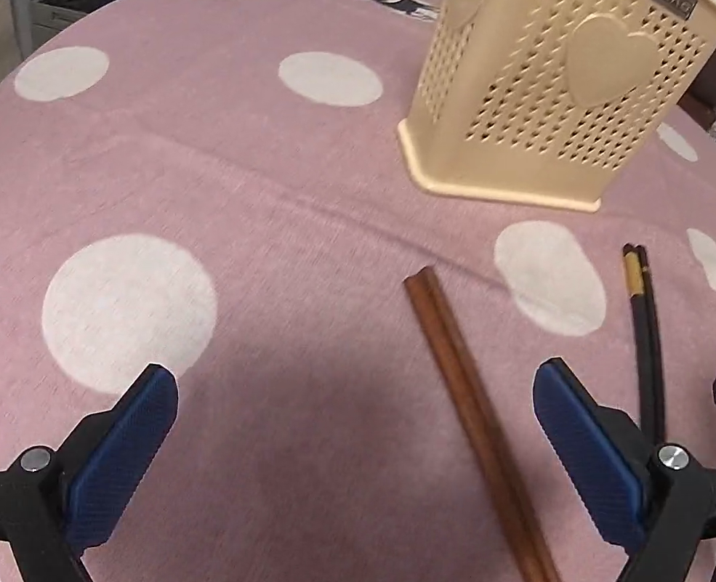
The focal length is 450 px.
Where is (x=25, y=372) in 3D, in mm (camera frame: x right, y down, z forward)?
(-118, 33, 125)

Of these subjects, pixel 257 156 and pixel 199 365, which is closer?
pixel 199 365

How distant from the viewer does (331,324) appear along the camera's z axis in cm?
16.9

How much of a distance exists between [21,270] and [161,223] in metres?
0.066

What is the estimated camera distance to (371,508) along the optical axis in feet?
0.439

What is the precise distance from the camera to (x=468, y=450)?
0.152 metres

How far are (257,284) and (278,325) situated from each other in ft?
0.063

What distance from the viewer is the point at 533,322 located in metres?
0.192

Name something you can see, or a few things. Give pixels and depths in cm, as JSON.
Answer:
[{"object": "pink dotted tablecloth", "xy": [179, 158], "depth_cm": 19.8}]

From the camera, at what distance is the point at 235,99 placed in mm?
233

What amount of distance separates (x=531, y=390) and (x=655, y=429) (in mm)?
73

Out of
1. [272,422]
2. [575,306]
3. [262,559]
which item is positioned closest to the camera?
[262,559]

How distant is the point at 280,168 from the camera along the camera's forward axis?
209 millimetres

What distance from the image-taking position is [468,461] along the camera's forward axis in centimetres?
14.9

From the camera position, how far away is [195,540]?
0.115 metres

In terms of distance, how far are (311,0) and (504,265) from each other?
1.016ft

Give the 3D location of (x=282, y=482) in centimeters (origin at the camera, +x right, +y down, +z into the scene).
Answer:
(-2.4, 6.2, 13.3)

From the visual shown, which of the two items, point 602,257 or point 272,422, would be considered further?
point 602,257
